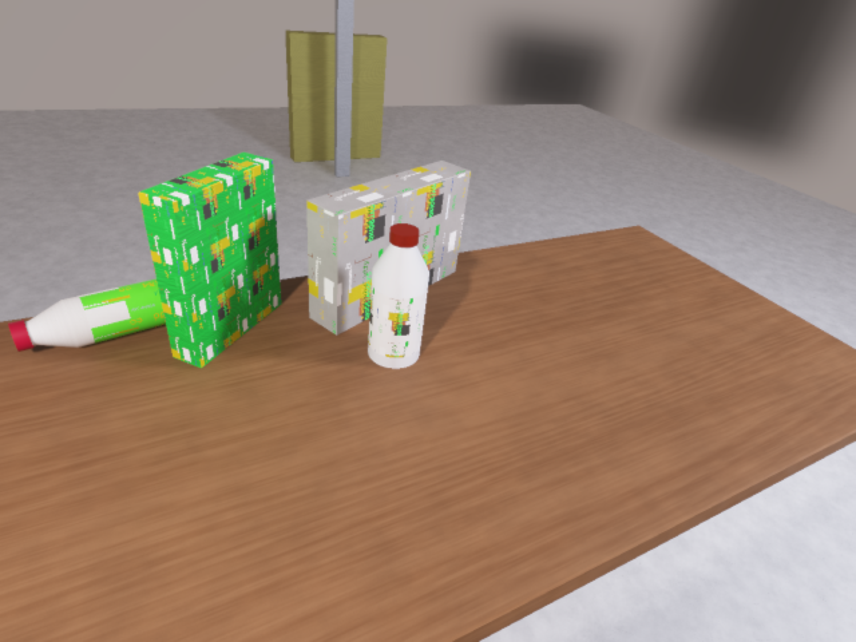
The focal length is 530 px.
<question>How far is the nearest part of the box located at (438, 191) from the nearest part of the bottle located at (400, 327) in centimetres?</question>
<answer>3.7</answer>
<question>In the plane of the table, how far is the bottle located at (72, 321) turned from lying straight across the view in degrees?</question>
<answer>38</answer>
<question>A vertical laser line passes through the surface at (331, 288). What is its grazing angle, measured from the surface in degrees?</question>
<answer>0</answer>
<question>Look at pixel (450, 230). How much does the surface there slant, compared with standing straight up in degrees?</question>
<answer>0</answer>
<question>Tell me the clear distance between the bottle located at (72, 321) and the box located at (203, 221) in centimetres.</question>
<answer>2.4</answer>
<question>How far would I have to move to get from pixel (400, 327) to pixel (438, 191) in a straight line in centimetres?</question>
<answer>20.2</answer>
